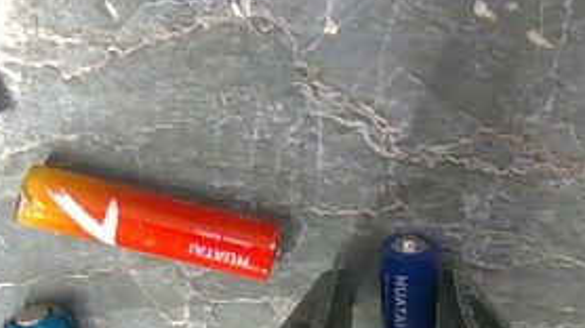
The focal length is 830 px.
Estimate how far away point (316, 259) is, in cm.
15.0
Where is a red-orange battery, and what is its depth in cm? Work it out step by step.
Pixel: (59, 200)
Opposite edges: (22, 192), (275, 255)
Size in the image = √((275 − 22)² + (255 − 192)²) = 261 px
Real size ≈ 4.2 cm
Distance from the camera = focal length × real size / size in the image = 830 × 4.2 / 261 = 13.4 cm
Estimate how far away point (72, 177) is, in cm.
13.6
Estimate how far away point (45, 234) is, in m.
0.145
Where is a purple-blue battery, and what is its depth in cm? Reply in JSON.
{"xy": [411, 257], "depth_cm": 14.4}
